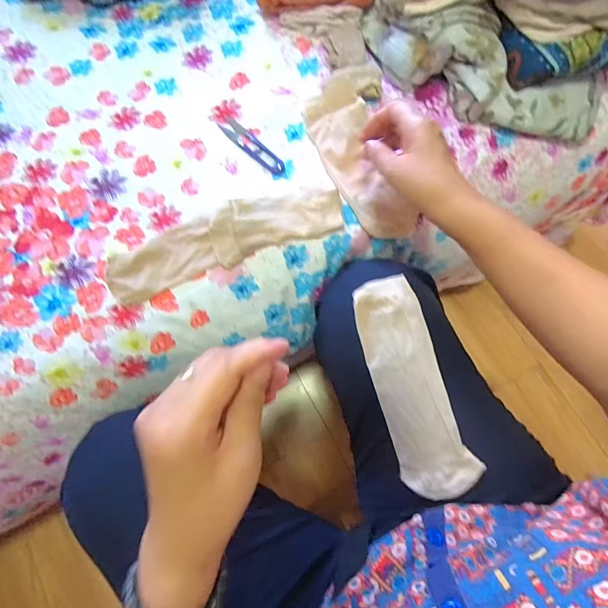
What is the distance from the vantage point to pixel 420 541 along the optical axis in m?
0.323

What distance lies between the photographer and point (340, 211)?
44.4cm

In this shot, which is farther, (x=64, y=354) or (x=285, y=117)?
(x=285, y=117)

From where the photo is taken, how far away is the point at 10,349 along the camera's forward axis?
0.412 metres

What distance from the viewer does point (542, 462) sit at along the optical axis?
1.397 feet

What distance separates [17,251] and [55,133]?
0.495 feet

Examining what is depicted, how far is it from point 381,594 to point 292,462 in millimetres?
561

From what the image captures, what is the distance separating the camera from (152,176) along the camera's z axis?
1.490ft

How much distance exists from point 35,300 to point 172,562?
1.118 ft

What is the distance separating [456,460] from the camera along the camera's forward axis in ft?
1.203

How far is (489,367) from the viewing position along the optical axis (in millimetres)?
875

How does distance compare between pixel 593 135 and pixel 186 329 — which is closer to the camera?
pixel 186 329

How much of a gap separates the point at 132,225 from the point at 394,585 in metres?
0.439

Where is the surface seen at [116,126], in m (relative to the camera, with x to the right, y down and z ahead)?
(-0.229, -0.216, 0.465)

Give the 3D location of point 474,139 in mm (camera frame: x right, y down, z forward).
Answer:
(209, -203, 467)

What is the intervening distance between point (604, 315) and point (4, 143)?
0.639m

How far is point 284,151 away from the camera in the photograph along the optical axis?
46.9cm

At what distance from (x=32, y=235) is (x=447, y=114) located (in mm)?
514

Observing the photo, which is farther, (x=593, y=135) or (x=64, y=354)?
(x=593, y=135)

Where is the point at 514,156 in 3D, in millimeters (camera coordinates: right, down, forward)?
(266, -187, 481)

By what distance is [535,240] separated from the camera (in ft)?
1.032
